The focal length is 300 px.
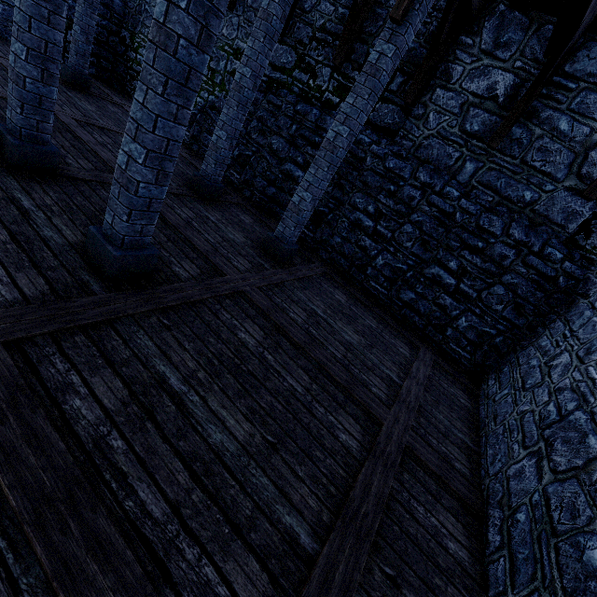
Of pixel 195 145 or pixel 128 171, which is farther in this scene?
pixel 195 145

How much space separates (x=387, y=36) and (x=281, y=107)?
428 cm

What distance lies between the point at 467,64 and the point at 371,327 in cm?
563

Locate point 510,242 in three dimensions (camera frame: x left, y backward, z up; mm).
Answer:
(-4196, -5902, 1097)

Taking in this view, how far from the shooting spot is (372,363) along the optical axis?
4785 millimetres

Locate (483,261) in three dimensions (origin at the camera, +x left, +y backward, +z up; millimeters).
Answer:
(-3795, -6117, 755)

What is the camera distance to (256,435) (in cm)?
269

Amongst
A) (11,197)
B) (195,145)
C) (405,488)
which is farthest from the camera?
(195,145)

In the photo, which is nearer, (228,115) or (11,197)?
(11,197)

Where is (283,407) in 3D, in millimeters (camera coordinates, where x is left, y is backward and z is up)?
(160, -3107, -1131)

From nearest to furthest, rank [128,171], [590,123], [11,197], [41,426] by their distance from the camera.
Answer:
[41,426], [128,171], [11,197], [590,123]

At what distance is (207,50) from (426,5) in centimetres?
381

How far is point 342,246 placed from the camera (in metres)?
7.40

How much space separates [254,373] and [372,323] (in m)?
3.45

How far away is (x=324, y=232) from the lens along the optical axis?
7582 mm

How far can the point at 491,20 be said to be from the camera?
5719mm

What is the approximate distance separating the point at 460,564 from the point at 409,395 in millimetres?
2027

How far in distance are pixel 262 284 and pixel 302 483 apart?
3.04 meters

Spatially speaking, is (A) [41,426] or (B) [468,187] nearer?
(A) [41,426]

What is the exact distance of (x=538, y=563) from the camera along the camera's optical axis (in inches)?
94.6

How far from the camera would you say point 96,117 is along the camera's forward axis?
755 centimetres

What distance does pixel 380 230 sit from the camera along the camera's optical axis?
6.98m

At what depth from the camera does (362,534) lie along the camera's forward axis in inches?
95.5
